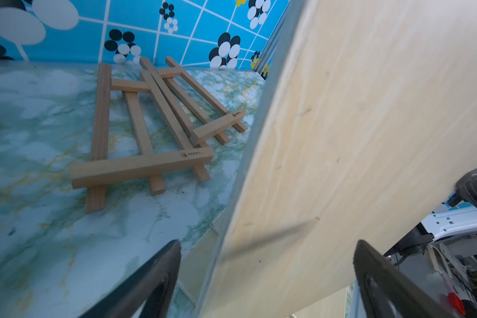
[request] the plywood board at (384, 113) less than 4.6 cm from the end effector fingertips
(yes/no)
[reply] no
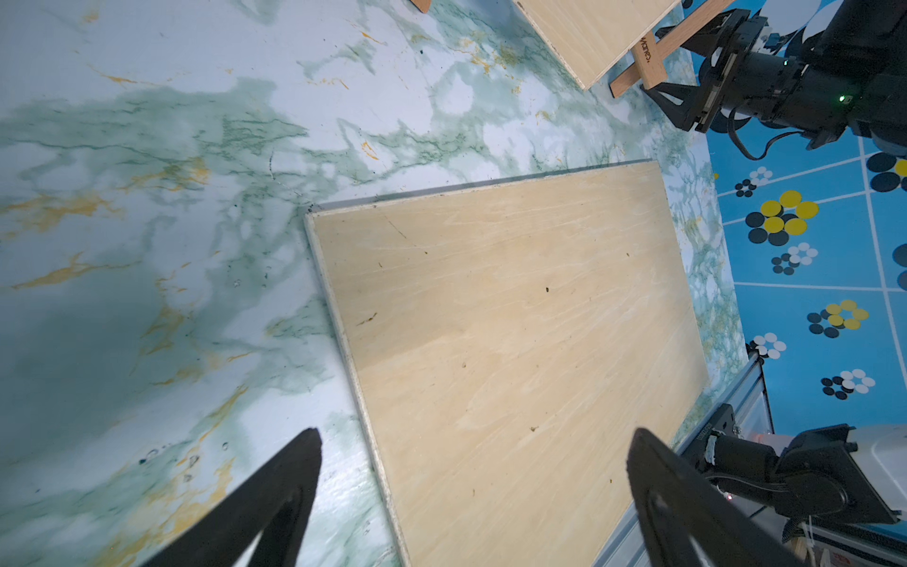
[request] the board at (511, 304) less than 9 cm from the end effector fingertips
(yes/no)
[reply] no
